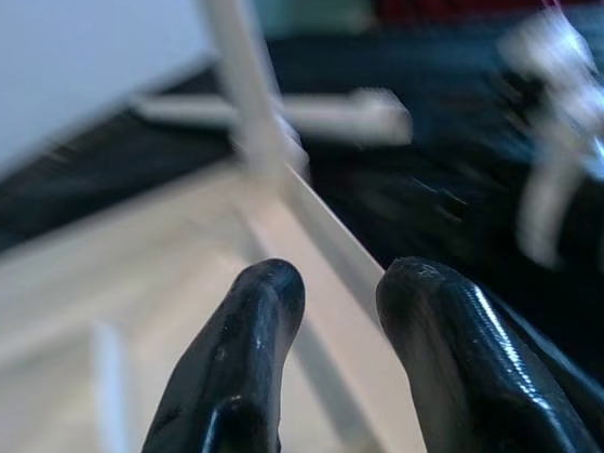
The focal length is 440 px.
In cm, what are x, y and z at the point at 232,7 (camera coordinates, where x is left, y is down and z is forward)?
(4.9, -15.5, 31.4)

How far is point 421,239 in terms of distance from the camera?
1.074 ft

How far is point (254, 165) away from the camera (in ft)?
1.234

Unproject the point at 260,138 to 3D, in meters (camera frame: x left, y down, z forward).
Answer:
(0.034, -0.071, 0.362)

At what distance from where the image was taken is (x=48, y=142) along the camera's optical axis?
583 mm

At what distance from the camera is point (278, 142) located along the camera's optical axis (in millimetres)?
365

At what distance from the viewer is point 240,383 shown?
0.060 m

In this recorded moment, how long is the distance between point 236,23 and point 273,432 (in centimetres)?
31.2

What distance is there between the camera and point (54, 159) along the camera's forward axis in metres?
0.579

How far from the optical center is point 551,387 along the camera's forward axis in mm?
59

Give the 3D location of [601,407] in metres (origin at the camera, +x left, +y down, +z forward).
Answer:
(-0.144, 0.087, 0.208)

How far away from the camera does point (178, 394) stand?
0.205ft

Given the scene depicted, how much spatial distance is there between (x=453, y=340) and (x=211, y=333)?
0.123 feet

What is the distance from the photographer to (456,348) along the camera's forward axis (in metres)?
0.065

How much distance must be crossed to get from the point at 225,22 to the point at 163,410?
0.311 metres
